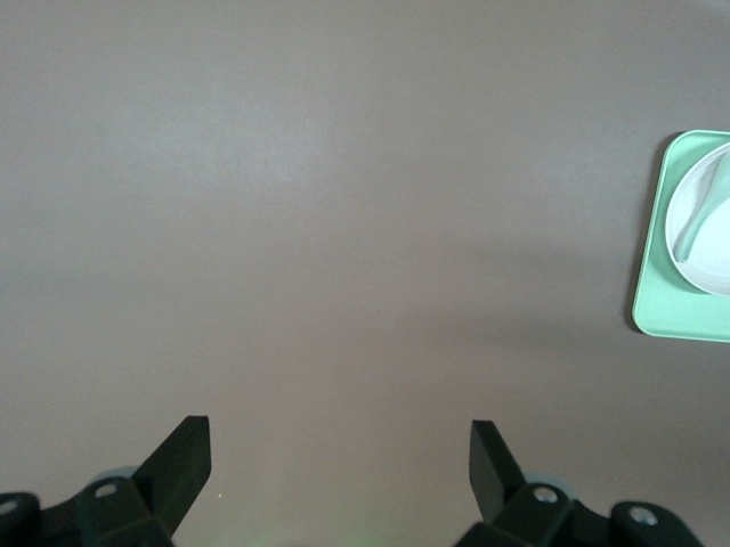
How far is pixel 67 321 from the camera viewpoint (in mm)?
627

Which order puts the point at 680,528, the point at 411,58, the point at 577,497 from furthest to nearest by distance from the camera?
the point at 577,497, the point at 411,58, the point at 680,528

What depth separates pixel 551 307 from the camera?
59.7 cm

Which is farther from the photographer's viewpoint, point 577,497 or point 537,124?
point 577,497

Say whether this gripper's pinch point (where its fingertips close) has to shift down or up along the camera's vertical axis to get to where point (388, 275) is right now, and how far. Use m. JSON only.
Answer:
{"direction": "up", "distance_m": 0.067}

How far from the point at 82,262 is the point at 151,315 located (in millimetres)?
118

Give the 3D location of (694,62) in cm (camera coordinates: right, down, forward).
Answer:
(39.7, -26.4, 53.6)

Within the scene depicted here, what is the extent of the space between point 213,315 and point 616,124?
23.06 inches

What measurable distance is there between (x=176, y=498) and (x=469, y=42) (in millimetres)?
574

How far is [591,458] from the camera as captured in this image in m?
0.635

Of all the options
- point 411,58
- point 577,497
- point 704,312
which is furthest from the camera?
point 577,497

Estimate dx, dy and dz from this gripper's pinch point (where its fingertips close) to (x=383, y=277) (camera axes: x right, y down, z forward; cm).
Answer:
(3.1, -6.4, 43.3)

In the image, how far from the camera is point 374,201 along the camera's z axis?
0.579m

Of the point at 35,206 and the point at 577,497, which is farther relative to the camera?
the point at 577,497

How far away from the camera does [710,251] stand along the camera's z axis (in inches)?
22.26

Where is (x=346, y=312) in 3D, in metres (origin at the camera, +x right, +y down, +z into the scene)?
(-0.031, 0.047, 0.609)

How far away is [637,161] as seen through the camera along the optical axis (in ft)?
1.833

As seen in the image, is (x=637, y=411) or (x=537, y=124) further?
(x=637, y=411)

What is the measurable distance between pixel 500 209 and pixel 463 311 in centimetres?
14.5

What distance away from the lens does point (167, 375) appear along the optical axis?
0.636 metres

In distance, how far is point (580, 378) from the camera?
24.19 inches

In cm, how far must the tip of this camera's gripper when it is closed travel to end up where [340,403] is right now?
48.6

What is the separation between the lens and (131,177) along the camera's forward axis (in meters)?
0.586

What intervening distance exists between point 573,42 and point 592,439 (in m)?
0.533

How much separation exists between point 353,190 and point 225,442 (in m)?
0.414

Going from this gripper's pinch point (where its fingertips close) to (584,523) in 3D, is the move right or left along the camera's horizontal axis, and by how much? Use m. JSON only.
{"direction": "right", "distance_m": 0.061}

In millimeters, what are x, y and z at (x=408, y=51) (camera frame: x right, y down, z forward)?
(50, -281, 545)
